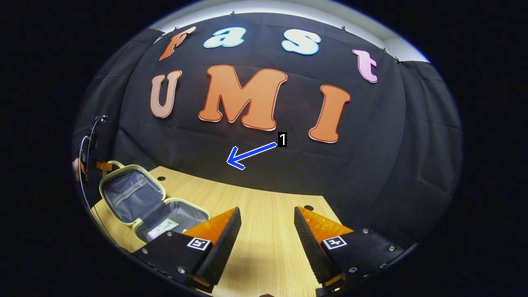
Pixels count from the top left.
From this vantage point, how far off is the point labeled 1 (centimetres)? Roughly 66.4 centimeters from the viewpoint.
